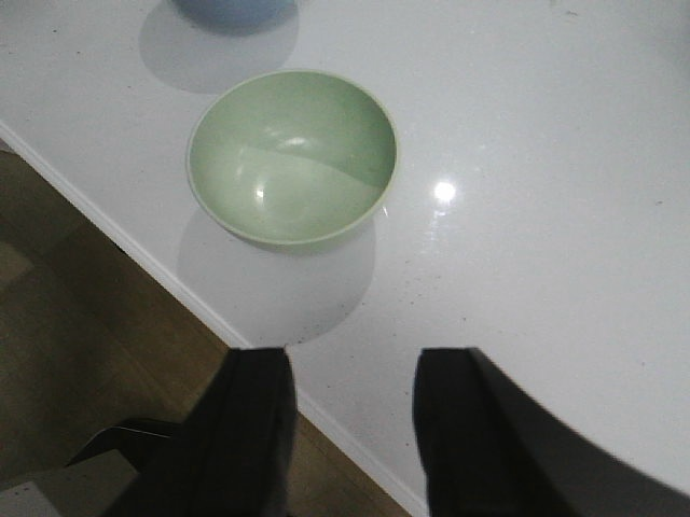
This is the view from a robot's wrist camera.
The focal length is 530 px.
<question>Determine whether the surface at 673,165 is located at a distance greater than 0.7 m from the camera. Yes or no?</question>
<answer>No.</answer>
<question>Can you tell me which is farther away, the surface at 553,61 or the surface at 171,480?</question>
<answer>The surface at 553,61.</answer>
<question>What is the distance between the camera and the surface at 289,120?</question>
<answer>0.378 m.</answer>
